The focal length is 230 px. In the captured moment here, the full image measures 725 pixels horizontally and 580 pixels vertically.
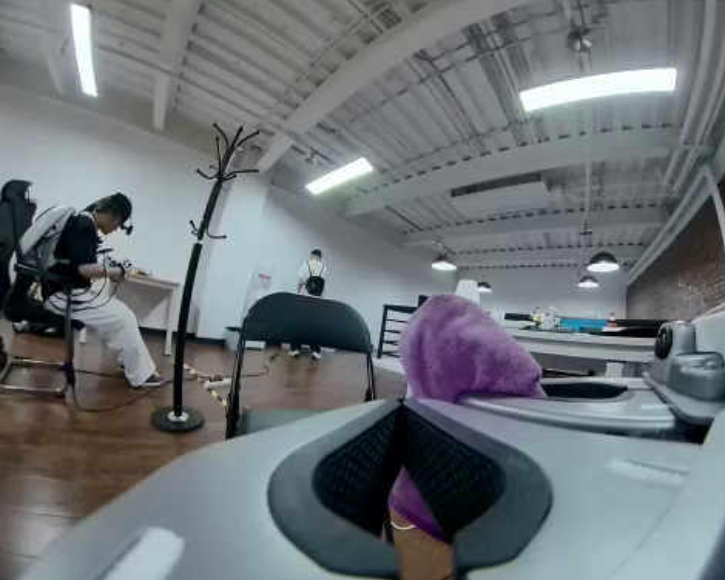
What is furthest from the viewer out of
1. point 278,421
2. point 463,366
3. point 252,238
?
point 252,238

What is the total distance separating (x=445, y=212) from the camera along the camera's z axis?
13.991 feet

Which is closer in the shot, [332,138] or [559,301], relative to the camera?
[332,138]

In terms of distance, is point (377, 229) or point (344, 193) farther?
point (377, 229)

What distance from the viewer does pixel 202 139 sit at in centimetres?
277.6

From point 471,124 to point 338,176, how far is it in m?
1.699

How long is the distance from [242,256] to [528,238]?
5504 millimetres

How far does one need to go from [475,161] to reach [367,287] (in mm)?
3145

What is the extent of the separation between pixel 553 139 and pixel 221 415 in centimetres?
402.5

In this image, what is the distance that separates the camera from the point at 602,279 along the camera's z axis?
356.7 centimetres

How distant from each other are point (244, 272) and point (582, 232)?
17.747ft

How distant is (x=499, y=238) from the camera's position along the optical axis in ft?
15.066

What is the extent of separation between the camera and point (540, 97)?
3.693ft

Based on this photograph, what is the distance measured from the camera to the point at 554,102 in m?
1.105

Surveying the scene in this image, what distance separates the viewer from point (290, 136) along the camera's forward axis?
2.388 metres

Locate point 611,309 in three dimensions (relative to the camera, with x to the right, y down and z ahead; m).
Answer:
(5.295, 0.431, 3.339)

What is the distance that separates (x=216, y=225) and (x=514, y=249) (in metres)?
5.953

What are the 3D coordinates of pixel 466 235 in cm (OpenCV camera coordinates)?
(215.1, -115.9, 447.0)

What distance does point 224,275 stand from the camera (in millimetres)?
3116

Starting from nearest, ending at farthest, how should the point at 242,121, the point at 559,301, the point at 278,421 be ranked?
the point at 278,421 < the point at 242,121 < the point at 559,301

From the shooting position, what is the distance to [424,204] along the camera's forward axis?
4117 mm

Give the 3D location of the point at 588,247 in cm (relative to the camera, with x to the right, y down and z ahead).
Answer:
(507.1, -98.6, 379.2)

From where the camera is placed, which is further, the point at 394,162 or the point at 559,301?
the point at 559,301
